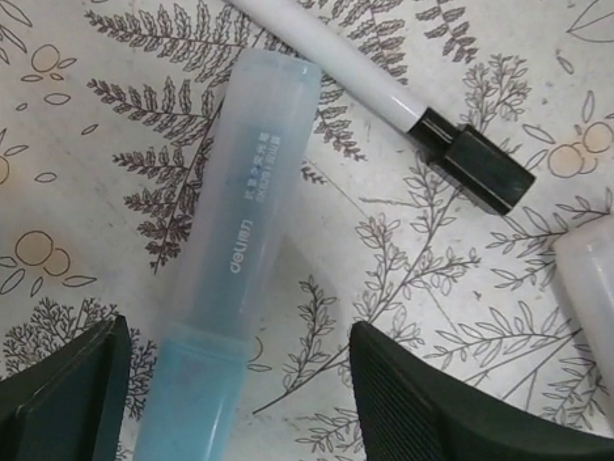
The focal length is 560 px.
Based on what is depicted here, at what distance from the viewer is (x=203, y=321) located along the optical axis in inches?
5.58

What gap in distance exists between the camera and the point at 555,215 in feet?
0.538

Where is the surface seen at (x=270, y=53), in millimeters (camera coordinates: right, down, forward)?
(-10, -44, 142)

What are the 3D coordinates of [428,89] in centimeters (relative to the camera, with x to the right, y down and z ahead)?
(3.2, -3.8, 15.8)

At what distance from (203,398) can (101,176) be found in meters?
0.067

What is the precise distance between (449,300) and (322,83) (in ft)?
0.231

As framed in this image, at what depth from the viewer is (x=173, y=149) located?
153mm

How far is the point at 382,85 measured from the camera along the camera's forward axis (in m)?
0.147

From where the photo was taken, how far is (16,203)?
0.151 meters

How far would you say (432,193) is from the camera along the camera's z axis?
6.32 inches

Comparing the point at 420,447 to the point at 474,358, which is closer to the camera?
the point at 420,447

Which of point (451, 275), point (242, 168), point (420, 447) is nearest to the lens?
point (420, 447)

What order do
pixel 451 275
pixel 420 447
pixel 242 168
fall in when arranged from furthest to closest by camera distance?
pixel 451 275 → pixel 242 168 → pixel 420 447

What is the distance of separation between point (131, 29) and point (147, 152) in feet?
0.108

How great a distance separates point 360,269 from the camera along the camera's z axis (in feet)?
0.528

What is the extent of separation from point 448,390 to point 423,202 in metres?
0.074

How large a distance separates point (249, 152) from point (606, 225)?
9.7 centimetres

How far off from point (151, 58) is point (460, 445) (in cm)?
12.3

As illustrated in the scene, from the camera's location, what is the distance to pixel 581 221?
16.5cm

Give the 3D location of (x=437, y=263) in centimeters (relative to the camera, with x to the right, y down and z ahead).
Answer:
(3.6, 1.0, 16.3)

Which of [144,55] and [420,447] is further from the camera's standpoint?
[144,55]

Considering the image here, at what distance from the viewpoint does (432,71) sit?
157 mm

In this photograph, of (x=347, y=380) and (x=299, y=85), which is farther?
(x=347, y=380)
